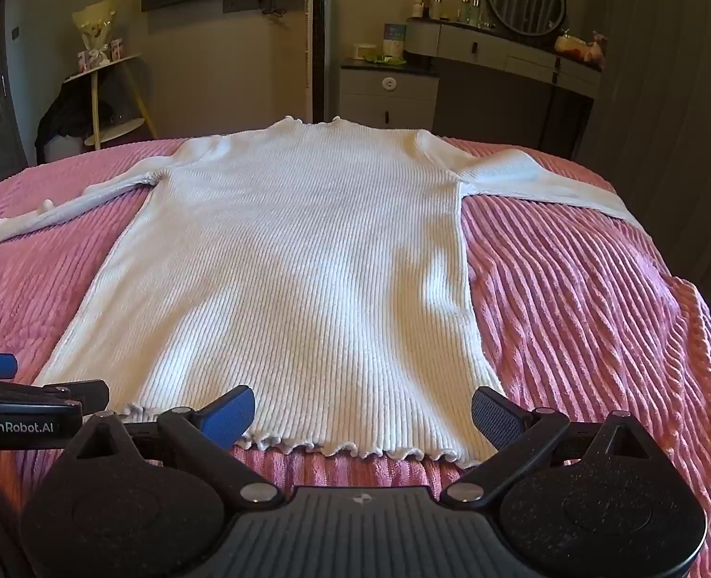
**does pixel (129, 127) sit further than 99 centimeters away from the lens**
Yes

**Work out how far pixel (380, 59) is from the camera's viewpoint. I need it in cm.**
Its depth is about 128.8 centimeters.

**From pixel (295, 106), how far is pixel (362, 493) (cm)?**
They're about 198.2 centimeters apart.

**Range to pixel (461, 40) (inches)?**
The depth is 42.7 inches.

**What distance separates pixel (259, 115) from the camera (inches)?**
Maybe 68.4 inches.

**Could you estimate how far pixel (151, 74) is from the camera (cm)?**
I'd estimate 147.2 centimeters.

